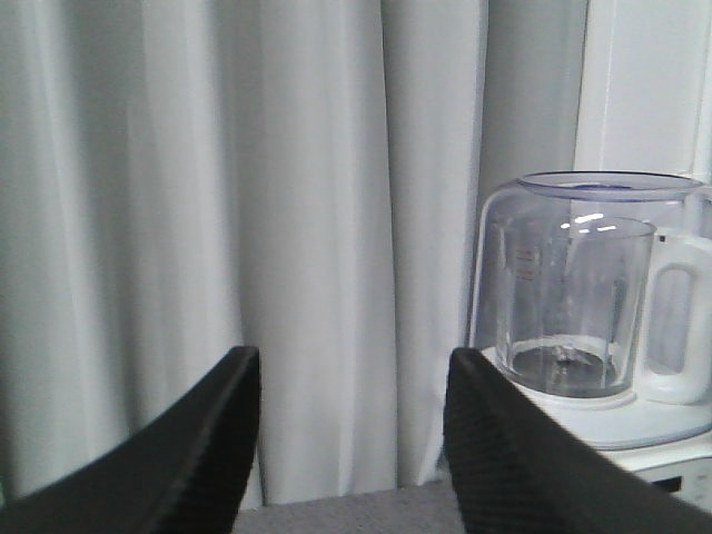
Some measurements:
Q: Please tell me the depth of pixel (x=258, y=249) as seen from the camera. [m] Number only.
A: 0.576
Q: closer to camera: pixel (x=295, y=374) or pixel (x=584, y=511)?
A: pixel (x=584, y=511)
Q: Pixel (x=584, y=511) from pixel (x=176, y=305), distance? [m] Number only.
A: 0.553
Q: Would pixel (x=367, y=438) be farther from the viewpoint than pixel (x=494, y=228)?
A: Yep.
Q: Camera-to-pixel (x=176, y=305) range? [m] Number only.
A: 0.573
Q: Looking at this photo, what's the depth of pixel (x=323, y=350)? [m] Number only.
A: 0.612
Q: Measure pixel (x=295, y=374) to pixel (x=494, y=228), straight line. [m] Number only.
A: 0.270
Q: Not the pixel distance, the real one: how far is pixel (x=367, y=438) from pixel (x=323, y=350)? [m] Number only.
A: 0.118
